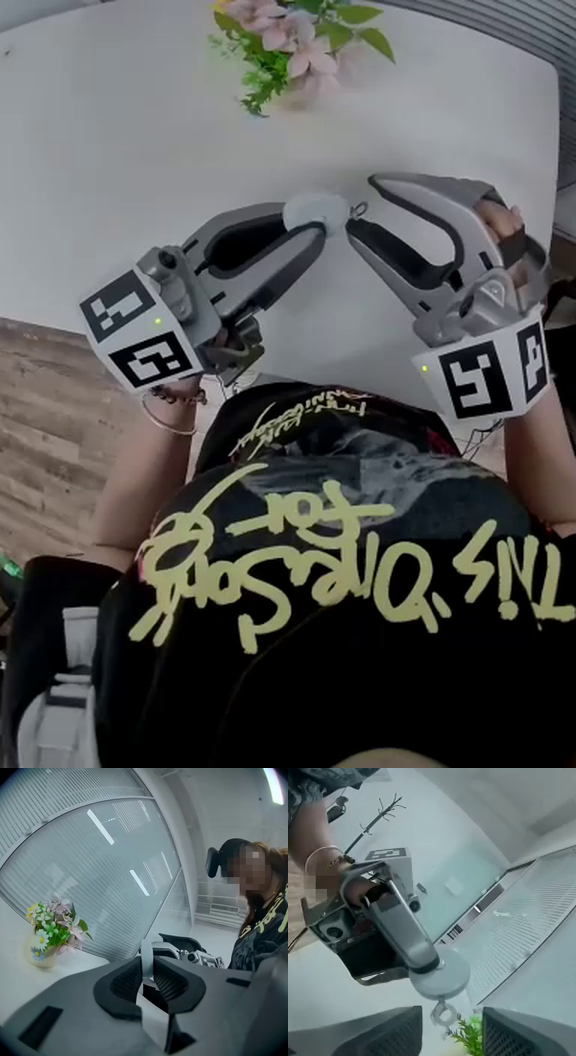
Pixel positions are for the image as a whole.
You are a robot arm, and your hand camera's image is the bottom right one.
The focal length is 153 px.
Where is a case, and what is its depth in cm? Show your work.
Location: (439, 974)
Opposite edges: (421, 995), (461, 956)
Size in the image = sqrt((461 - 421)^2 + (995 - 956)^2) = 56 px
Actual size ≈ 4.6 cm
Distance from the camera = focal length * actual size / size in the image = 153 * 4.6 / 56 = 12.6 cm
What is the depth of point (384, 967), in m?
0.18
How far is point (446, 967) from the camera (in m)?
0.13
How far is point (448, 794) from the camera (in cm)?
210.7
